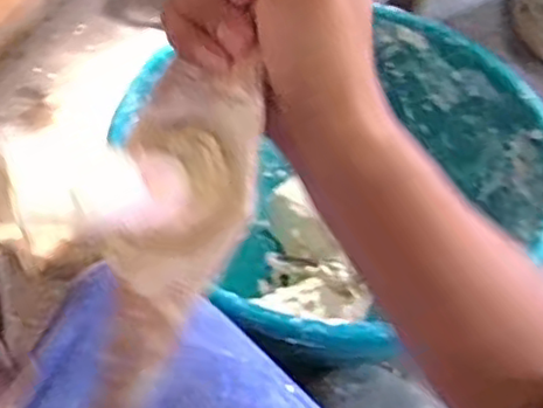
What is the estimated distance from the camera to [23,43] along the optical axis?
1068 millimetres

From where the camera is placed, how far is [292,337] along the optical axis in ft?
2.115

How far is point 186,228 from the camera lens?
1.006 feet

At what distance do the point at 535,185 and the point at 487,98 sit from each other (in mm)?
119

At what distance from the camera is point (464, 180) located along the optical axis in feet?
3.027

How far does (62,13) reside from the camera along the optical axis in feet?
3.703

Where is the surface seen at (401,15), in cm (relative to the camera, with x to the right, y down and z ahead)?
(14.3, -22.0, 89.2)

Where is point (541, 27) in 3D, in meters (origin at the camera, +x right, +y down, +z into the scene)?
(0.355, -0.245, 1.086)

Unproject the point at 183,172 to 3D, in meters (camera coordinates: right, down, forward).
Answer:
(-0.036, -0.013, 0.302)

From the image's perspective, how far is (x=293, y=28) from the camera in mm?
282

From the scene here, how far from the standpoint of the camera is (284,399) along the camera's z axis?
0.582m

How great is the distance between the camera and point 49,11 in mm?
1109

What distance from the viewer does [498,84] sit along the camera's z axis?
85.1cm
